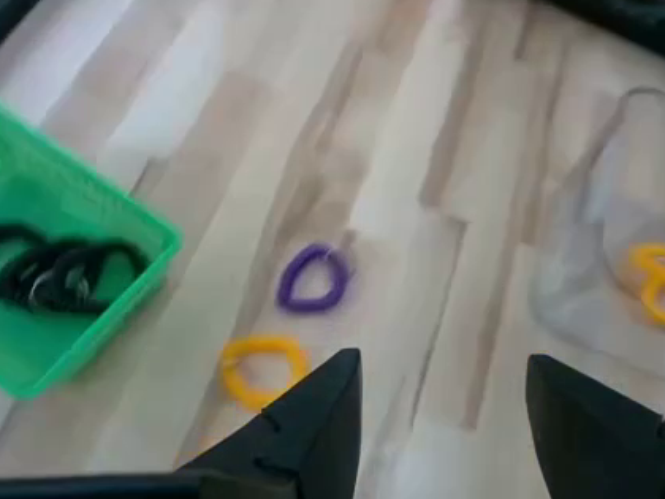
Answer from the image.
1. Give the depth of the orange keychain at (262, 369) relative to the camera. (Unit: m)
0.33 m.
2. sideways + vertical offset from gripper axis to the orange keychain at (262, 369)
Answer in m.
Left 0.10 m; down 0.11 m.
